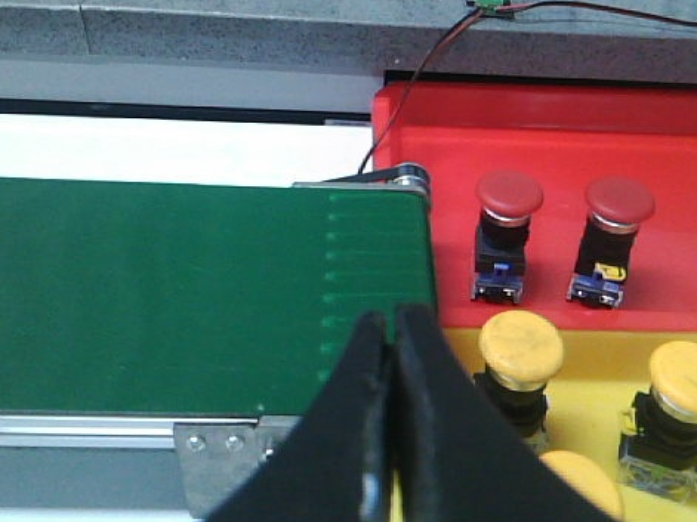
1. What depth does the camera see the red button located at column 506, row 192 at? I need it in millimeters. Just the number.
408
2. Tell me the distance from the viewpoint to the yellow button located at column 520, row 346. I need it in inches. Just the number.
12.7
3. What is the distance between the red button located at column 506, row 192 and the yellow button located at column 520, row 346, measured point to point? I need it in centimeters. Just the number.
10.8
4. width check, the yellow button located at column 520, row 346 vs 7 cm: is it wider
No
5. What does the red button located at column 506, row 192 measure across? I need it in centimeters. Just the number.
3.6
